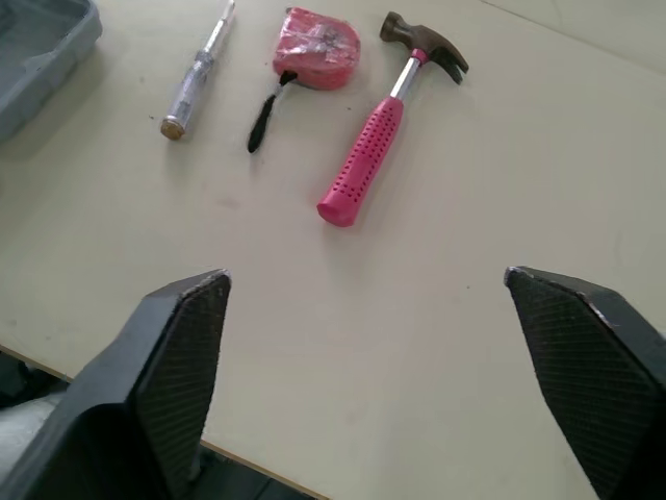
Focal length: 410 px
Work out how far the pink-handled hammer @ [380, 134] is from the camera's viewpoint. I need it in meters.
It's roughly 0.259 meters from the lens.
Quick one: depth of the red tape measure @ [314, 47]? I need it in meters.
It's 0.275 meters away.
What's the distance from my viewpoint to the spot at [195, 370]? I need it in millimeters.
76 millimeters from the camera.
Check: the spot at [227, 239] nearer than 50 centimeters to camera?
Yes
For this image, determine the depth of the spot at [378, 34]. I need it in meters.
The camera is 0.306 meters from the spot at [378, 34].
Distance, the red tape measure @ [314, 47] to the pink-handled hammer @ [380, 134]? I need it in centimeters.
Somewhere around 7.9 centimeters.
